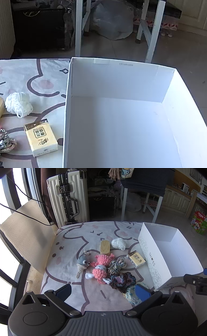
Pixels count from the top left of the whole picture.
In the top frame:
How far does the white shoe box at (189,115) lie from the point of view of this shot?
~42.0 centimeters
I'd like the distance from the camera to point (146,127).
~47.6 centimeters
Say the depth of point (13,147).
~36.2 centimeters
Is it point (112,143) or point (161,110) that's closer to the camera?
point (112,143)
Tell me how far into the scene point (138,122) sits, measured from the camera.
~48.4 centimeters
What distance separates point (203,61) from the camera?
~135.6 centimeters
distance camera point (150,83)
~50.2 centimeters
